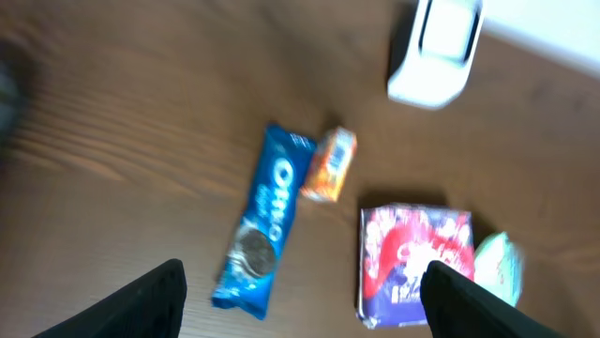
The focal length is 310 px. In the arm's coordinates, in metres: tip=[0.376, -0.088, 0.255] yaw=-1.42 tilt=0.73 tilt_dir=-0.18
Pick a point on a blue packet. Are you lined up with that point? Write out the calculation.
Blue packet: at (242, 291)
Spot straight below the gripper: (238, 251)
Offset right in the picture ~ 0.005 m
Offset up in the picture ~ -0.038 m
Picture right, in the arm's axes = (cos(yaw), sin(yaw)) = (cos(-1.42), sin(-1.42)) = (0.150, -0.989)
Picture up, in the arm's axes = (-sin(yaw), cos(yaw)) = (0.989, 0.150)
Move = offset right * picture right + offset up * picture up = 0.005 * (0.150, -0.989) + (-0.038) * (0.989, 0.150) = (-0.037, -0.011) m
Goal = tip + move = (0.376, -0.088) + (-0.037, -0.011) = (0.339, -0.099) m
Length of the move = sqrt((-0.037)**2 + (-0.011)**2) = 0.039 m
Lined up (within 0.02 m)? 0.039 >= 0.02, so no
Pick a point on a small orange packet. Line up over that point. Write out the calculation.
Small orange packet: at (336, 148)
Spot straight below the gripper: (238, 251)
Offset right in the picture ~ 0.092 m
Offset up in the picture ~ 0.105 m
Picture right, in the arm's axes = (cos(yaw), sin(yaw)) = (cos(-1.42), sin(-1.42)) = (0.150, -0.989)
Picture up, in the arm's axes = (-sin(yaw), cos(yaw)) = (0.989, 0.150)
Move = offset right * picture right + offset up * picture up = 0.092 * (0.150, -0.989) + 0.105 * (0.989, 0.150) = (0.118, -0.075) m
Goal = tip + move = (0.376, -0.088) + (0.118, -0.075) = (0.494, -0.163) m
Length of the move = sqrt(0.118**2 + (-0.075)**2) = 0.140 m
Lined up already (within 0.02 m)? 0.140 >= 0.02, so no
